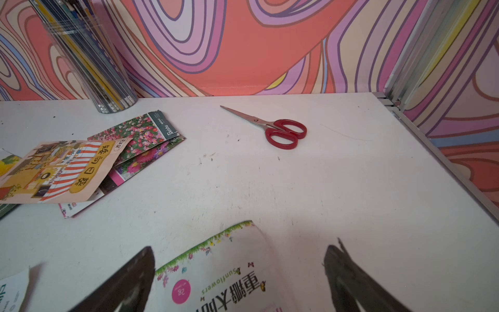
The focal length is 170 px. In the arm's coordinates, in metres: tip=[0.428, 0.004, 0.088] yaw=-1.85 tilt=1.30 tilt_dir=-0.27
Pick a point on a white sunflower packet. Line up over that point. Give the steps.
White sunflower packet: at (229, 270)
Going straight down, the gripper lands at: (245, 291)
Offset right in the image ~ -0.014 m
Offset up in the image ~ 0.015 m
Image right, in the arm's axes = (cos(yaw), sin(yaw)) = (cos(-1.85), sin(-1.85)) = (-0.276, -0.961)
Image up, in the arm's axes = (-sin(yaw), cos(yaw)) = (0.961, -0.276)
Move = offset right * image right + offset up * image up = -0.014 * (-0.276, -0.961) + 0.015 * (0.961, -0.276) = (0.018, 0.009) m
Target = tip + move = (0.428, 0.004) + (0.018, 0.009) = (0.446, 0.013) m
Length of the move = sqrt(0.018**2 + 0.009**2) = 0.02012 m
Lined up before moving (within 0.02 m)? 0.02012 >= 0.02, so no
